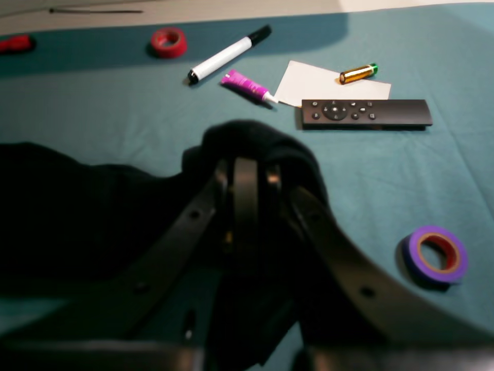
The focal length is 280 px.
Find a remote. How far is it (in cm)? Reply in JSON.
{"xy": [340, 114], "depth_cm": 32.6}
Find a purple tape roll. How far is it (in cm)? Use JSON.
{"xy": [434, 235], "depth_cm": 26.1}
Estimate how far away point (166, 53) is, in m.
0.38
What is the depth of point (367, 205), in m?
0.29
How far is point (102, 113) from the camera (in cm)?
34.2
